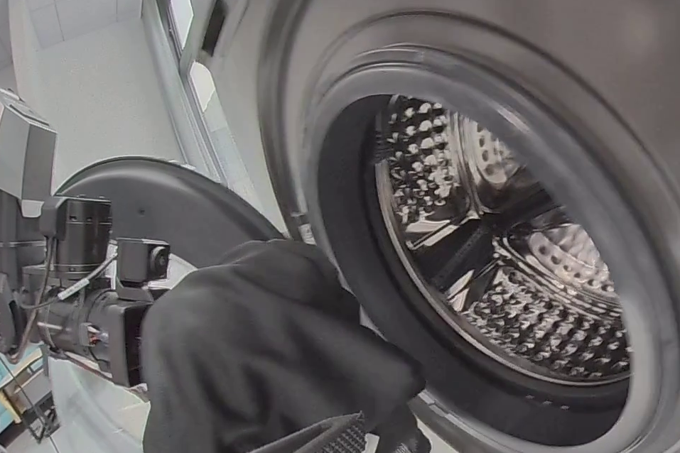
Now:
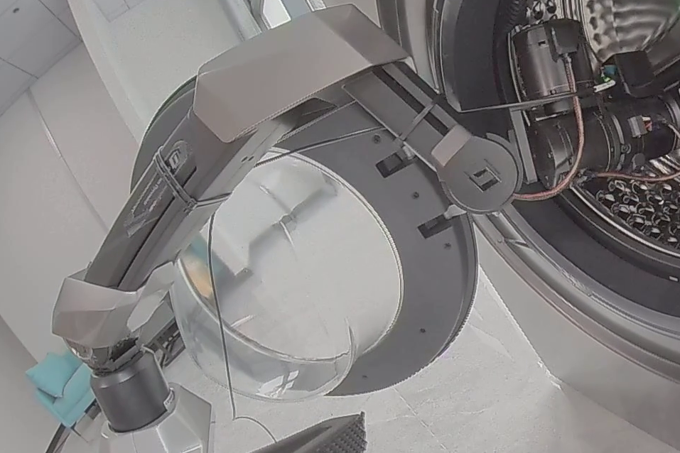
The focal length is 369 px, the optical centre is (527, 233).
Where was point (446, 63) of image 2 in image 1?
[311, 193]
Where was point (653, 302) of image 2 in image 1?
[503, 423]
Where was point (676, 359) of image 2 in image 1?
out of view
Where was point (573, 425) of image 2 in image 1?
out of view
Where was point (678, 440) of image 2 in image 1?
out of view
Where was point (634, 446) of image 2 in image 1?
out of view
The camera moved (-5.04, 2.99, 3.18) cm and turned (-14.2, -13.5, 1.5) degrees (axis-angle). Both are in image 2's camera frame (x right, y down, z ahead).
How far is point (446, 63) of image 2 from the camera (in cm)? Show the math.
In image 1: (311, 193)
Lens distortion: too large to triangulate
Depth ≈ 26.6 cm
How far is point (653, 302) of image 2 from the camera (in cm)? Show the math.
In image 1: (503, 423)
Lens distortion: too large to triangulate
Depth ≈ 30.9 cm
